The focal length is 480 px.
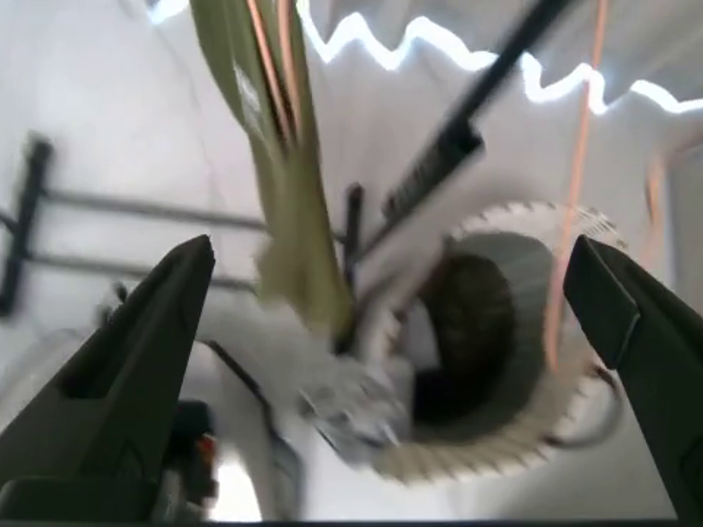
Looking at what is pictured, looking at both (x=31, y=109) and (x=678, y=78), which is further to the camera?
(x=678, y=78)

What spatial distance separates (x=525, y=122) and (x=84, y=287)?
1156mm

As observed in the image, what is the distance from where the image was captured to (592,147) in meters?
1.284

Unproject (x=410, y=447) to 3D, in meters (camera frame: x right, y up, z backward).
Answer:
(0.094, -0.292, -0.749)

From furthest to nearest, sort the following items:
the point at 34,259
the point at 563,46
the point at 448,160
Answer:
the point at 563,46 → the point at 34,259 → the point at 448,160

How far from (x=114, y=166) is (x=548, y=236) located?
0.943m

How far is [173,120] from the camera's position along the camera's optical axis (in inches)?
43.95

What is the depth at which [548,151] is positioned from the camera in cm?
125.7

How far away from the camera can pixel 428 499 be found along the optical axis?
1078 millimetres

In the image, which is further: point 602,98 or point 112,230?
point 602,98

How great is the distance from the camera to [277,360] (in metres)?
1.075

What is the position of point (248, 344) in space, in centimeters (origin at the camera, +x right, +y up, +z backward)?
(-23.3, -18.3, -107.1)

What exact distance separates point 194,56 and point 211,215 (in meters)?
0.401

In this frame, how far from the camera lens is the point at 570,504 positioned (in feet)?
3.680

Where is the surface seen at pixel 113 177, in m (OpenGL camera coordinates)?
(-0.542, 0.196, -1.077)

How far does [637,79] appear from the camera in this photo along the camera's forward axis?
1278 millimetres

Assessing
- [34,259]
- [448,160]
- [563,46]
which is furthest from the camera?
[563,46]

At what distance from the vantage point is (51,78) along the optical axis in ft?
3.569

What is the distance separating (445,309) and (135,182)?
779 mm

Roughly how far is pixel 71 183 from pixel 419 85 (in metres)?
0.869

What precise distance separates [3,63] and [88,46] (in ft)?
0.615

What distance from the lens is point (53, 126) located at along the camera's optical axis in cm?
107.3

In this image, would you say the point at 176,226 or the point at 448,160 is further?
the point at 176,226
